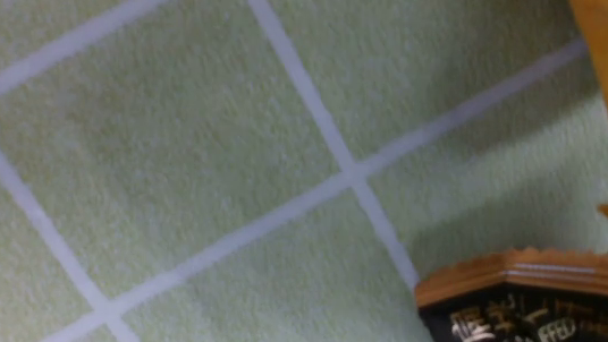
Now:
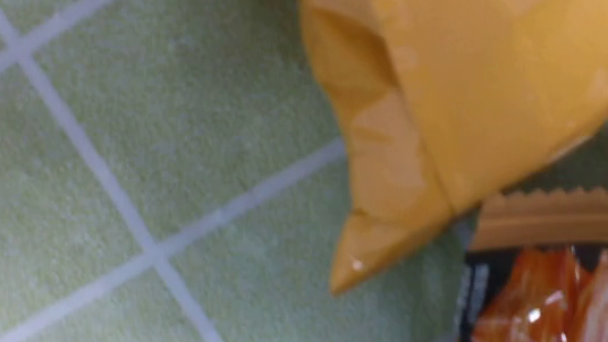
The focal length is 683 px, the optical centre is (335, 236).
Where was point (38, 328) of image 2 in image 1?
[224, 251]
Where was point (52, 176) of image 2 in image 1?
[252, 90]
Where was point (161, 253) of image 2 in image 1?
[357, 172]
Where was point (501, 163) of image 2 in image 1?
out of view
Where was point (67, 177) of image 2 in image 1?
[268, 92]
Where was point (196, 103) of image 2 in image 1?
[406, 17]
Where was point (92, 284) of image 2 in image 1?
[284, 205]
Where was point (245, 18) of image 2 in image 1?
out of view
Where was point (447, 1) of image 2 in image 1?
out of view
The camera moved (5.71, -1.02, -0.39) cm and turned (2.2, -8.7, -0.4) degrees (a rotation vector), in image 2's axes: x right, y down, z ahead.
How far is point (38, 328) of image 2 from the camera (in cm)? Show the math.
Match in image 1: (224, 251)
Lens distortion: small
Corrected for the turn = (224, 251) rotated by (-2.2, 8.7, 0.4) degrees = (328, 277)
Disparity in x = 328 − 38 = 290 px
Pixels from centre = 328 − 335 = -7 px
Depth = (focal length × move right − pixels from centre × move ahead) / disparity = (683 × 5.71 − (-7) × (-0.39)) / 290 = (3899.93 − 2.73) / 290 = 3897.2 / 290 = 13.4 cm
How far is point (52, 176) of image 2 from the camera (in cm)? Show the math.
Match in image 1: (252, 90)
Lens distortion: small
Corrected for the turn = (252, 90) rotated by (-2.2, 8.7, 0.4) degrees = (357, 118)
Disparity in x = 357 − 52 = 305 px
Pixels from centre = 357 − 335 = 22 px
Depth = (focal length × move right − pixels from centre × move ahead) / disparity = (683 × 5.71 − 22 × (-0.39)) / 305 = (3899.93 − (-8.58)) / 305 = 3908.51 / 305 = 12.8 cm
